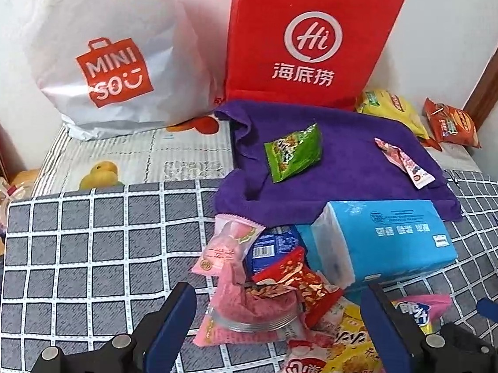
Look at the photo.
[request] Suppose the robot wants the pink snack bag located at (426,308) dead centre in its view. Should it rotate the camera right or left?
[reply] right
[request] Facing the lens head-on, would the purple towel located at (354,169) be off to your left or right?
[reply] left
